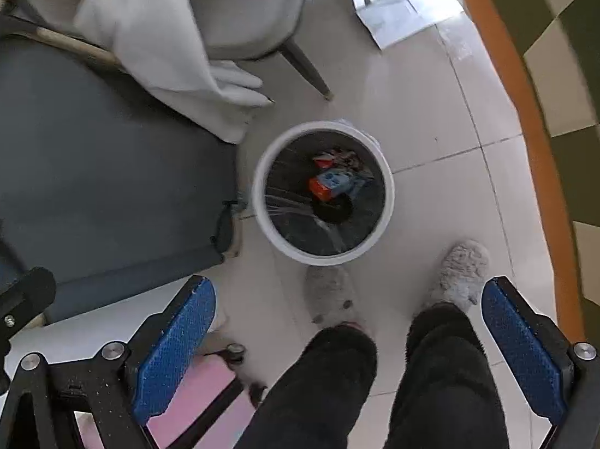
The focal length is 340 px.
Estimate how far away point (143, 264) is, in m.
0.487
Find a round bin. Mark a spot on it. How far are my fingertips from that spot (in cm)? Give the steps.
Where the fingertips would meet: at (352, 274), depth ≈ 12.9 cm
Round bin: at (312, 231), depth ≈ 65.4 cm
Ahead = object depth − fingertip depth = 65.4 − 12.9 = 52.5 cm
Right of the fingertips ≈ -7.5 cm
Down from the fingertips ≈ 6.3 cm
Distance = √(ahead² + right² + down²) = √(52.5² + (-7.5)² + 6.3²) = 53.4 cm
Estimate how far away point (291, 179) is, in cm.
65.0
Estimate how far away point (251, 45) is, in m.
0.404
